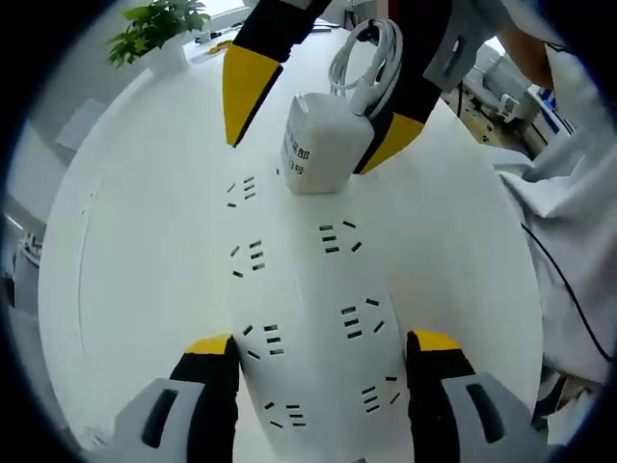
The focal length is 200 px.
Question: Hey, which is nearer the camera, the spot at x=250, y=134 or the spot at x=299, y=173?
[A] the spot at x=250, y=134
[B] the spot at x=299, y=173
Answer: B

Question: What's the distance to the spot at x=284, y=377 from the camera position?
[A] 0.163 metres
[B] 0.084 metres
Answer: B

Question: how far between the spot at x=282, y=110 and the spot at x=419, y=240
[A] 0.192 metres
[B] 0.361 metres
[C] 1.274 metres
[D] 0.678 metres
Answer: A

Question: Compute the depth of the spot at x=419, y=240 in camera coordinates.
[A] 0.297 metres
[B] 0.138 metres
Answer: B

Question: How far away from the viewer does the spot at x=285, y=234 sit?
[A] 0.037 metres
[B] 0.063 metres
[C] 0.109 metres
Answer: C

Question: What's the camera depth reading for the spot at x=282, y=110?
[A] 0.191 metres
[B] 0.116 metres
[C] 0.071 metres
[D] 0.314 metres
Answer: A

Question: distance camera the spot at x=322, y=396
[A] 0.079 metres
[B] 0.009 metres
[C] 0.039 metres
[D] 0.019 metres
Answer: A

